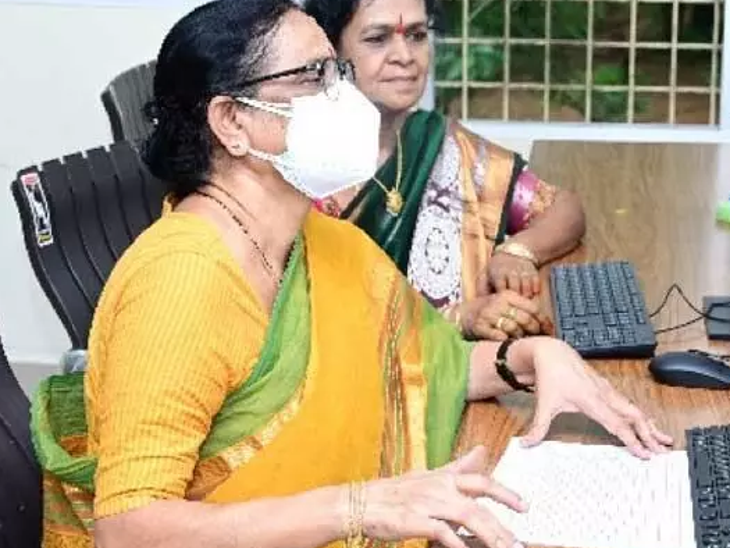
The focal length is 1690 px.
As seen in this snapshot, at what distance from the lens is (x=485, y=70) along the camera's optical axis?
4.02m

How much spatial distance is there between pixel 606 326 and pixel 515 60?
1.79 metres

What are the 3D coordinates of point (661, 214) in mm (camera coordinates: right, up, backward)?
(541, 108, -3064)

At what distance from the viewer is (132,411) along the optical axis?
5.20 ft

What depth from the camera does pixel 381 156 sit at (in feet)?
8.92

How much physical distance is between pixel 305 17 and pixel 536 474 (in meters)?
0.55

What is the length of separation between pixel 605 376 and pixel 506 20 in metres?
1.93

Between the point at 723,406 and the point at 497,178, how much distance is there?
860 mm

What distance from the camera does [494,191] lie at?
9.17ft

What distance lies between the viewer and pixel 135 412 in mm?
1585

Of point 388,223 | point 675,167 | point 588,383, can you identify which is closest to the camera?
point 588,383

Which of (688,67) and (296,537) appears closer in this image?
(296,537)

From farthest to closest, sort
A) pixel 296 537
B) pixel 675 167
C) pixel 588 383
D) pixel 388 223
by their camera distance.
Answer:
pixel 675 167, pixel 388 223, pixel 588 383, pixel 296 537

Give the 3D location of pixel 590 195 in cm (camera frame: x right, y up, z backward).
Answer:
(43, 15, -322)

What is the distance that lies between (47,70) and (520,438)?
2.37 metres

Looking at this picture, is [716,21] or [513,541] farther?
[716,21]

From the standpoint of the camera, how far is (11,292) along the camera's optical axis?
4184mm

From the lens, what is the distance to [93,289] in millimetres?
2543

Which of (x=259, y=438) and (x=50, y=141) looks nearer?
(x=259, y=438)

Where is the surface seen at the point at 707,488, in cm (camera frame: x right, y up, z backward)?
(35, -22, -174)

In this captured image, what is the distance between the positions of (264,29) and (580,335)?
2.35ft

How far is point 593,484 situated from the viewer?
1.79 m

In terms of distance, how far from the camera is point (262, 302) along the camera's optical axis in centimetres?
176
